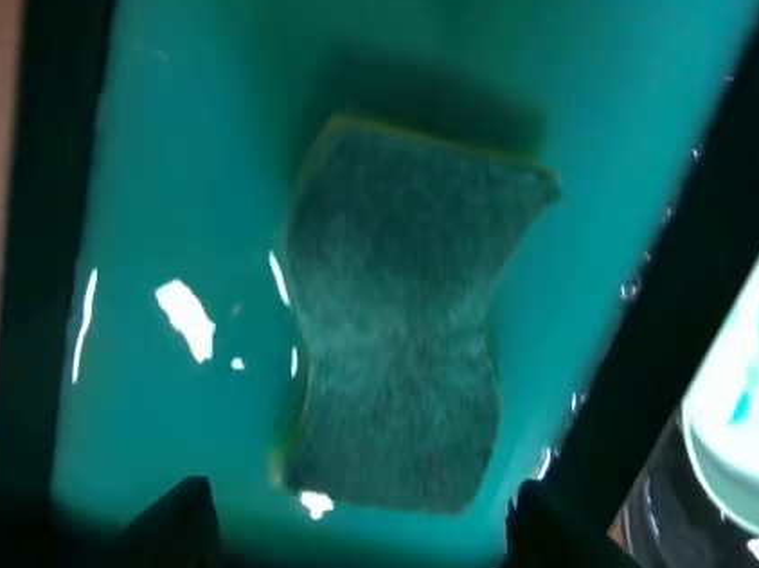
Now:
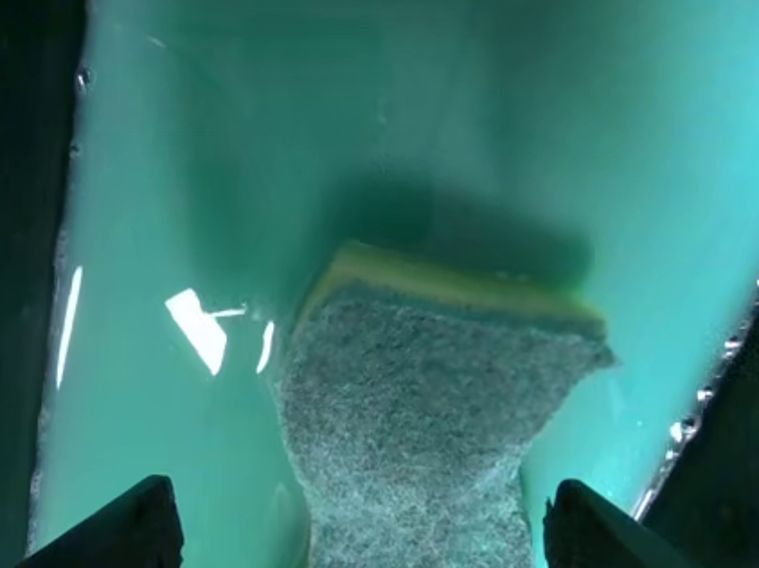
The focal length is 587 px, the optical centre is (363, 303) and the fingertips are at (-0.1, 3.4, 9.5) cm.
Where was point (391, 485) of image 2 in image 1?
[377, 308]
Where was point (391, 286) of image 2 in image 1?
[377, 131]
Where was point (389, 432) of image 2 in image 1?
[375, 257]
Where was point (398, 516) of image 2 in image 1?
[383, 340]
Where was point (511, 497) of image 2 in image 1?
[480, 337]
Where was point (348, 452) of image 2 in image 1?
[340, 280]
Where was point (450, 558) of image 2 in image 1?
[428, 383]
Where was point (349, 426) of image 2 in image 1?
[342, 254]
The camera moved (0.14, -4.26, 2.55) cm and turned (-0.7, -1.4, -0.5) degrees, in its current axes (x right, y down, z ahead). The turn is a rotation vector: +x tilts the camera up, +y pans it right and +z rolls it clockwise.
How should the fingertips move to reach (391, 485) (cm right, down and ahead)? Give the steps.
Same point in image 1: (377, 308)
Lens distortion: small
Without the rotation = (377, 308) rotated by (0.7, 1.4, 0.5) degrees = (391, 301)
Disparity in y = 301 - 485 = -184 px
Pixels from centre = 301 - 303 = -2 px
Depth = (focal length * move down - pixels from centre * move ahead) / disparity = (587 * (-4.26) - (-2) * 2.55) / (-184) = (-2500.62 - (-5.1)) / (-184) = -2495.52 / (-184) = 13.6 cm
Right of the camera = (x - centre x) * depth / focal length = (391 - 363) * 13.6 / 587 = 0.6 cm
Down from the camera = (y - centre y) * depth / focal length = (485 - 303) * 13.6 / 587 = 4.2 cm
From the fingertips = (right, down, depth) - fingertips = (0.6, 4.2, 13.6) - (-0.1, 3.4, 9.5) = (0.7, 0.8, 4.1) cm
Between the fingers? no
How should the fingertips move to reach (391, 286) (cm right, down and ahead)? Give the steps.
Same point in image 1: (377, 131)
Lens distortion: small
Without the rotation = (377, 131) rotated by (0.7, 1.4, 0.5) degrees = (393, 123)
Disparity in y = 123 - 286 = -163 px
Pixels from centre = 123 - 303 = -180 px
Depth = (focal length * move down - pixels from centre * move ahead) / disparity = (587 * (-4.26) - (-180) * 2.55) / (-163) = (-2500.62 - (-459)) / (-163) = -2041.62 / (-163) = 12.5 cm
Right of the camera = (x - centre x) * depth / focal length = (391 - 363) * 12.5 / 587 = 0.6 cm
Down from the camera = (y - centre y) * depth / focal length = (286 - 303) * 12.5 / 587 = -0.4 cm
From the fingertips = (right, down, depth) - fingertips = (0.6, -0.4, 12.5) - (-0.1, 3.4, 9.5) = (0.7, -3.8, 3.0) cm
Between the fingers? no
